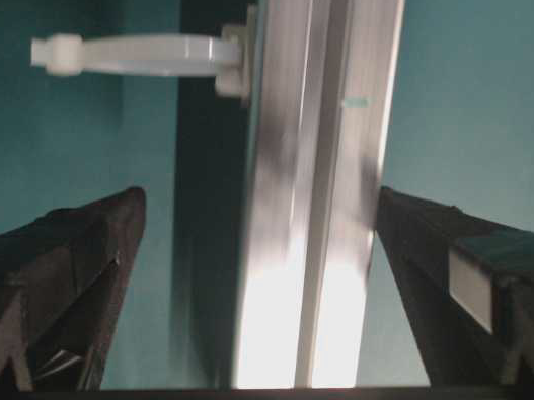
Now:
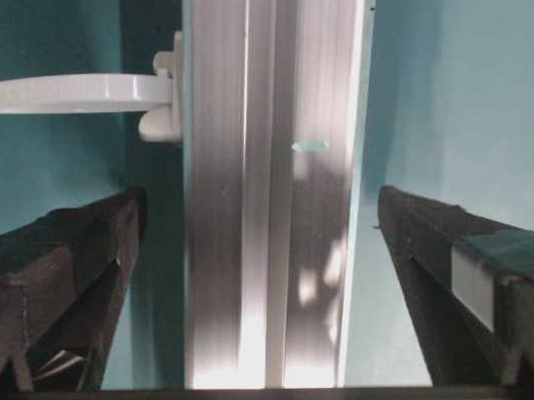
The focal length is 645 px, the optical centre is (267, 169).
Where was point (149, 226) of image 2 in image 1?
[197, 181]
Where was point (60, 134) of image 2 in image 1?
[124, 97]
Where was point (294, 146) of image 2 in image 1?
[342, 101]
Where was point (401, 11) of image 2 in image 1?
[424, 1]
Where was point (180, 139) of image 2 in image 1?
[245, 94]
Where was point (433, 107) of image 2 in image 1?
[447, 86]
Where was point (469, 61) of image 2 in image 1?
[480, 46]
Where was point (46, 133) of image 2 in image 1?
[112, 96]
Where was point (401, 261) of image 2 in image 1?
on the gripper
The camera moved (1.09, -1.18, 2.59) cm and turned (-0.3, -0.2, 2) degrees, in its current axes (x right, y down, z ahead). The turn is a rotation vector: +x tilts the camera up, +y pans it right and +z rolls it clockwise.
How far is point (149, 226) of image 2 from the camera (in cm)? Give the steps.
Same point in image 1: (197, 181)
Lens distortion: small
Corrected for the turn = (197, 181) rotated by (0.3, 0.2, -2) degrees = (200, 180)
Parallax in x = 200 - 149 = 51 px
Pixels from centre = 200 - 267 = -67 px
Depth = (focal length * move right - pixels from centre * move ahead) / parallax = (645 * 1.09 - (-67) * 2.59) / 51 = (703.05 - (-173.53)) / 51 = 876.58 / 51 = 17.2 cm
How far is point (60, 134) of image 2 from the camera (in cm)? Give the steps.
Same point in image 1: (124, 97)
Lens distortion: small
Corrected for the turn = (124, 97) rotated by (0.3, 0.2, -2) degrees = (124, 99)
Parallax in x = 124 - 60 = 64 px
Pixels from centre = 124 - 267 = -143 px
Depth = (focal length * move right - pixels from centre * move ahead) / parallax = (645 * 1.09 - (-143) * 2.59) / 64 = (703.05 - (-370.37)) / 64 = 1073.42 / 64 = 16.8 cm
